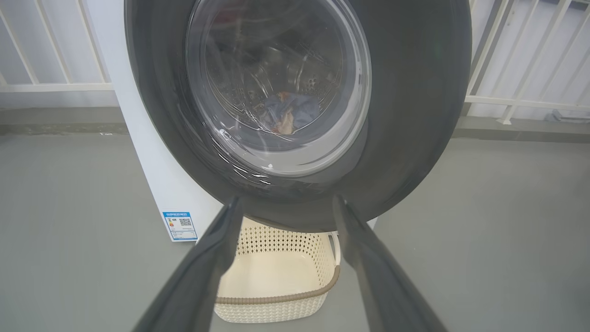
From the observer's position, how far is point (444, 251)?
25.09 inches

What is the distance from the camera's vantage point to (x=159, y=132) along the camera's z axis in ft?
1.34

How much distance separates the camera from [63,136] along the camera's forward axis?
1.05 meters

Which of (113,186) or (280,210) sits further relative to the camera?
(113,186)

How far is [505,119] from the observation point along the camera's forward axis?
145.9 centimetres

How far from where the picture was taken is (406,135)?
273mm

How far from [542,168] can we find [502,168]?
0.23 m

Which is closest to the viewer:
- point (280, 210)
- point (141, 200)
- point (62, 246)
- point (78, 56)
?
point (280, 210)

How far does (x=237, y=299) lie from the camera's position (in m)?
0.36

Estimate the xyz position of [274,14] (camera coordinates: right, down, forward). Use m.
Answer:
(-0.032, -0.240, 0.360)

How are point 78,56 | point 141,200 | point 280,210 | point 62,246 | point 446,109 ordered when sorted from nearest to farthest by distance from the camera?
point 446,109, point 280,210, point 62,246, point 141,200, point 78,56

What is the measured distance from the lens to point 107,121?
103.0 cm

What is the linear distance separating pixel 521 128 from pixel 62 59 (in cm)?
261.9

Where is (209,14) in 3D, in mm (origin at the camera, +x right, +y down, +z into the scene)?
(-135, -235, 349)

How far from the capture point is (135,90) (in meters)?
0.39

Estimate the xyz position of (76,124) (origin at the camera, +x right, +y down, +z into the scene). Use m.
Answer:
(-1.032, -0.176, 1.015)

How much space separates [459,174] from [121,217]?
4.372ft

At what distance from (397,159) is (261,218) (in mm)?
258

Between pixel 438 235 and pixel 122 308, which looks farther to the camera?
pixel 438 235

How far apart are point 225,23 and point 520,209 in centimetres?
114.7

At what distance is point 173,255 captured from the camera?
58.8cm

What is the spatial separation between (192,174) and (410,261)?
596 mm
